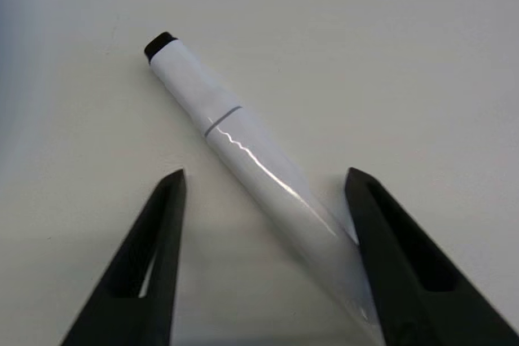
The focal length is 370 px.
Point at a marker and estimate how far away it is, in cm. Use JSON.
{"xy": [253, 156], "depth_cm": 11.3}
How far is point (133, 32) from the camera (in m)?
0.134
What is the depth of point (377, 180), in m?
0.115
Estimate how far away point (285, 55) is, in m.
0.132
